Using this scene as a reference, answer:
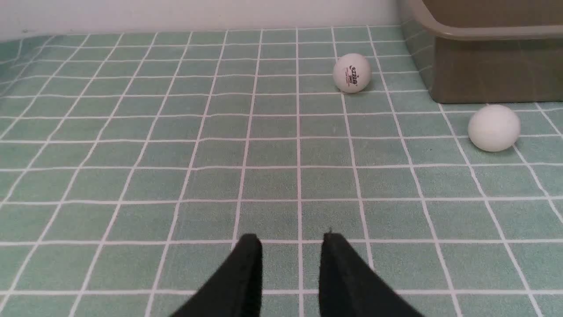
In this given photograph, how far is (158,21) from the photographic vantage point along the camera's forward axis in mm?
553

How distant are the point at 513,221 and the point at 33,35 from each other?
619 mm

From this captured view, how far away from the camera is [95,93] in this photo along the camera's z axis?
1.448ft

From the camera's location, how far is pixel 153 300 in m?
0.257

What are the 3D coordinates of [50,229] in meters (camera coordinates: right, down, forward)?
(-0.176, 0.049, 0.302)

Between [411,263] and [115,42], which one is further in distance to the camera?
[115,42]

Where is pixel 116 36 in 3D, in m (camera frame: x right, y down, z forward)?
(-0.228, -0.174, 0.546)

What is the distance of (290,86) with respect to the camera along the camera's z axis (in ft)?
1.452

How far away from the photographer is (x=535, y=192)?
1.031 feet

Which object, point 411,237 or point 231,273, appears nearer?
point 231,273

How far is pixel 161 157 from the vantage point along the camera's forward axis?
35.8 centimetres

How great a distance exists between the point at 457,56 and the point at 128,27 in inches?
17.09

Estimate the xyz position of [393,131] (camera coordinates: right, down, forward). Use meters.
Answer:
(0.104, -0.031, 0.377)

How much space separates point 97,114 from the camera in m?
0.411

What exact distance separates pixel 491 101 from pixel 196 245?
1.043 feet

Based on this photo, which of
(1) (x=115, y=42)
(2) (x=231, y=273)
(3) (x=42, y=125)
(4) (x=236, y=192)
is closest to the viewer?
(2) (x=231, y=273)

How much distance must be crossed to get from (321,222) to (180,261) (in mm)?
105

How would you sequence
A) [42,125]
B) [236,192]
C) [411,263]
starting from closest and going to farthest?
[411,263], [236,192], [42,125]

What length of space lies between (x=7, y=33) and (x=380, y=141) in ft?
1.772

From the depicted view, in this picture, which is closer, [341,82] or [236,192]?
[236,192]

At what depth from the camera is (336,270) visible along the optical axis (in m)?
0.092

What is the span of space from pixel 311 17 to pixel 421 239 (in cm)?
37.2

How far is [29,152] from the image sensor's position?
1.214 ft
